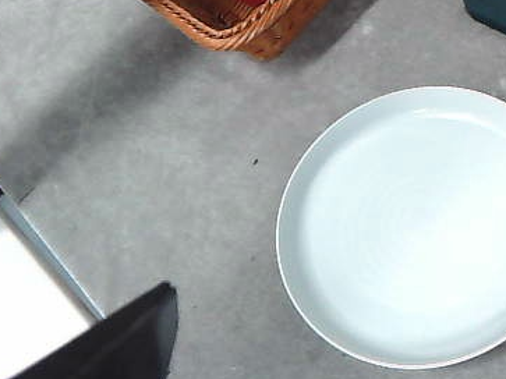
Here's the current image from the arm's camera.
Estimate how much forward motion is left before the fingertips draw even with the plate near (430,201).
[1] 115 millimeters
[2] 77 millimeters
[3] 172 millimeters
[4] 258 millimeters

[4] 258 millimeters

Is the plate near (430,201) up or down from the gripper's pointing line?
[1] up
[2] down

[2] down

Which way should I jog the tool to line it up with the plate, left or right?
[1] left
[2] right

[2] right

